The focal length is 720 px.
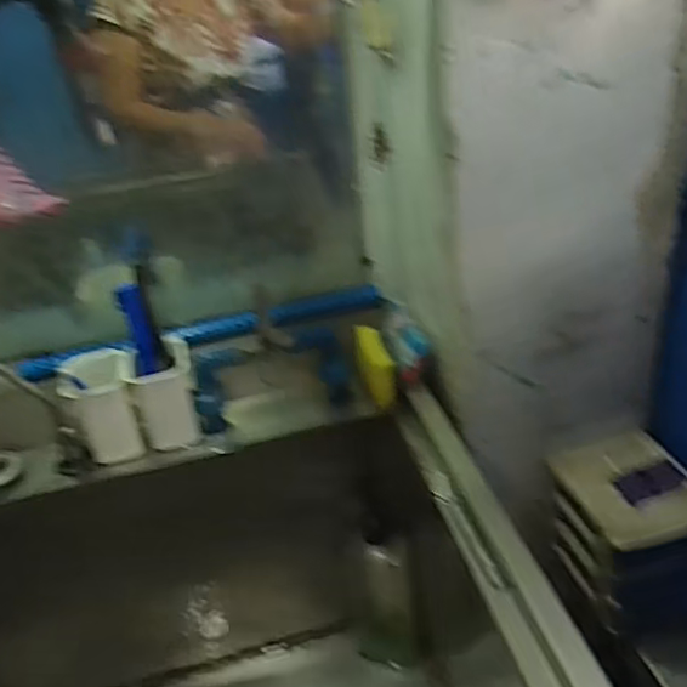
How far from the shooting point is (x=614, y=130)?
2.360ft

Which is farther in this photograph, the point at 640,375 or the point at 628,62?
the point at 640,375

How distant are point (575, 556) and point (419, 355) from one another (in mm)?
319

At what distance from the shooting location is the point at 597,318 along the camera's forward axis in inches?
32.71

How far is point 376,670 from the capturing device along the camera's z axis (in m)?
1.04

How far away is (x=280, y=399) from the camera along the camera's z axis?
96.8 cm

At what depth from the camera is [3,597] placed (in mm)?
1011

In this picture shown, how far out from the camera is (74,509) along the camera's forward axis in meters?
1.07

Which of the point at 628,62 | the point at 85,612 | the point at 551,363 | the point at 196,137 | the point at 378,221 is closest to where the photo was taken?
the point at 628,62

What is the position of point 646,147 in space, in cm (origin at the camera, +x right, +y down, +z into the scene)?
(31.4, -20.3, 74.1)

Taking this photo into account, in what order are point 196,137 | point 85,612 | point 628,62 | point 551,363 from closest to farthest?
point 628,62, point 551,363, point 85,612, point 196,137

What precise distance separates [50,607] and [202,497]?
0.29m

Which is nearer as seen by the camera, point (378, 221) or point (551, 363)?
point (551, 363)

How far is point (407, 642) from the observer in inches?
42.16

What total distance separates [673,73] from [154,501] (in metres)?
0.96

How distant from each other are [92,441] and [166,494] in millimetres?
331

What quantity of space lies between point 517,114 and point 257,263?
17.87 inches

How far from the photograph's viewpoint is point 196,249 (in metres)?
1.00

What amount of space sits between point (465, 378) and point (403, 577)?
1.080ft

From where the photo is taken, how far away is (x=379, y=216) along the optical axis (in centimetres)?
99.5

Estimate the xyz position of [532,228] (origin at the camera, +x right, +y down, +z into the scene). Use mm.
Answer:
(194, -118, 735)

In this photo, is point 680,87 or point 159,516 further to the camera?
point 159,516

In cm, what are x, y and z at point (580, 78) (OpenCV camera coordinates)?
(22.6, -25.2, 68.1)
